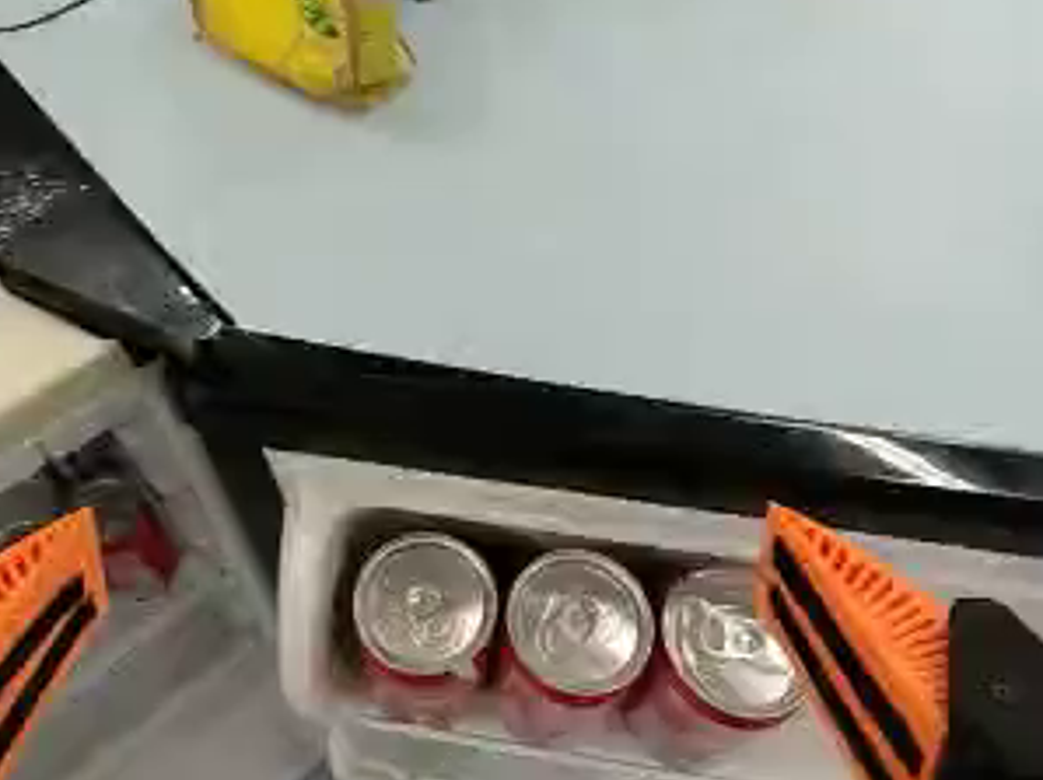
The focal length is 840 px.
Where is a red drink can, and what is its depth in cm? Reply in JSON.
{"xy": [719, 687], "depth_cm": 29.3}
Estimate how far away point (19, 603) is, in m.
0.147
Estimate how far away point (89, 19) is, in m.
1.767
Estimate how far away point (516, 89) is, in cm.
162.3
